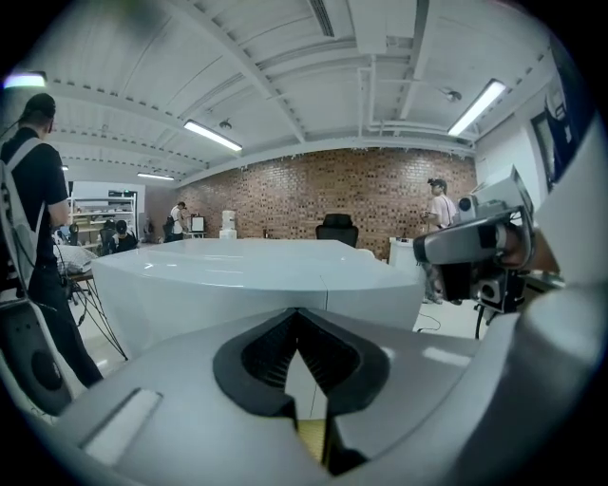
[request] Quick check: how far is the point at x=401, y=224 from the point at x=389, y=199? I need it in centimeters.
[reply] Straight line: 48.5 cm.
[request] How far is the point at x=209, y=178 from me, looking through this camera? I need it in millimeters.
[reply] I'd say 3665 mm.
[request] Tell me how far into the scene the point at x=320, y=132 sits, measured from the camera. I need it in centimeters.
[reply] About 258.1 cm from the camera.
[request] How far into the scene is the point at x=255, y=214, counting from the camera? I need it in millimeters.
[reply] 3249 mm.
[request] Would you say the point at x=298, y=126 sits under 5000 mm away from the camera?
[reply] Yep.
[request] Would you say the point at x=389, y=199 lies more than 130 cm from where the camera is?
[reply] Yep.
